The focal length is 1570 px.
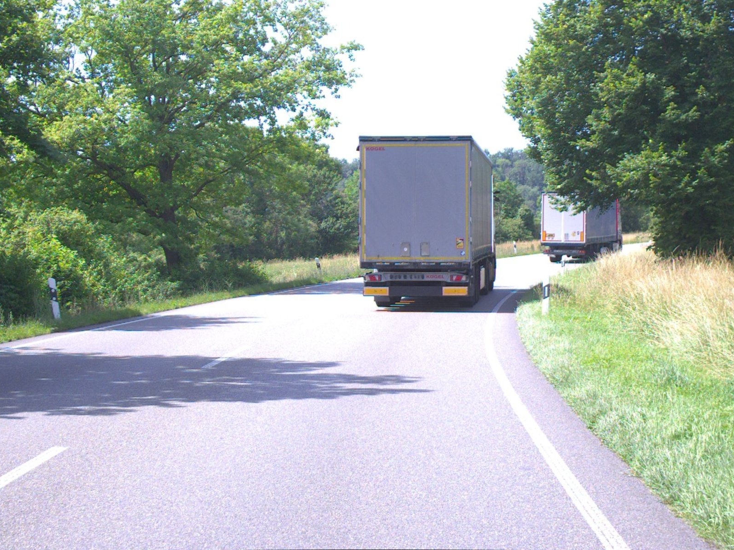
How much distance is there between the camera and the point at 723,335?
20.0 meters

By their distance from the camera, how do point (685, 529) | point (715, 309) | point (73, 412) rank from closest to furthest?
1. point (685, 529)
2. point (73, 412)
3. point (715, 309)

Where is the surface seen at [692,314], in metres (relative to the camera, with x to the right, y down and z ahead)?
(5.02, 0.61, 24.27)

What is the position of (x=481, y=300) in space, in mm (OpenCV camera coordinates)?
(2686, 591, 36882)

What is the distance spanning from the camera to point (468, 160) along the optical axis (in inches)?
1360

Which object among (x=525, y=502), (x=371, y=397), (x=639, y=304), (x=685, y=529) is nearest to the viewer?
(x=685, y=529)

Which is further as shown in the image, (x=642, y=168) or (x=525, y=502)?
(x=642, y=168)

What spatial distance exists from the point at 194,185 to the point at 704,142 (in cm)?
1670

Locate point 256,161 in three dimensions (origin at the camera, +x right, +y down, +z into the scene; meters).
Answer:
(-3.68, -3.76, 52.15)

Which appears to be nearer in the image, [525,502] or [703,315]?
[525,502]

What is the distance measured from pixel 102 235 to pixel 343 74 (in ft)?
41.7

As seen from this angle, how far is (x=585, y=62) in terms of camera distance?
1764 inches

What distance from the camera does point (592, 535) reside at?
8466 mm

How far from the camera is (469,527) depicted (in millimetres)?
8531

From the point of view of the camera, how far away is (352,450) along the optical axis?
11.8m

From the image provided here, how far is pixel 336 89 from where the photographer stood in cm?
5393

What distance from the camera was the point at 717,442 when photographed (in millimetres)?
10537

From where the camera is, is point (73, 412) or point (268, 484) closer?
point (268, 484)

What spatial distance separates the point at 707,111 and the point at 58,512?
3606cm

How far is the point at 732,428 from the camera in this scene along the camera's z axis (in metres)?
11.6

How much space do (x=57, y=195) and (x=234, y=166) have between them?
8758 millimetres

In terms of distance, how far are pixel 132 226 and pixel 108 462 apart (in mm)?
37667

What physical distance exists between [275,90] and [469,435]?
1424 inches
